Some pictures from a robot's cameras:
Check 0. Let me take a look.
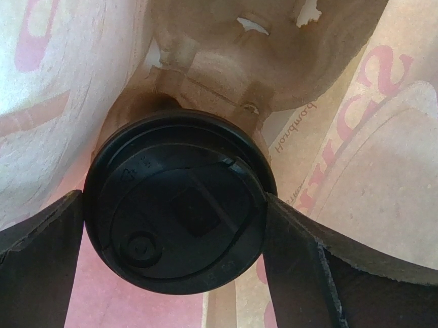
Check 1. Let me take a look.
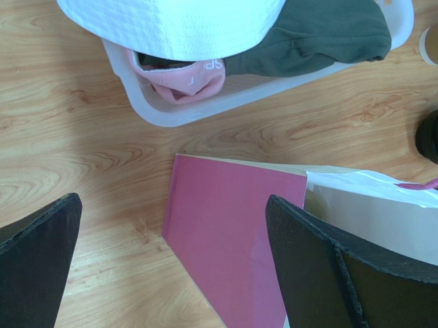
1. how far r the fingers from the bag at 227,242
Roughly 10.3 cm
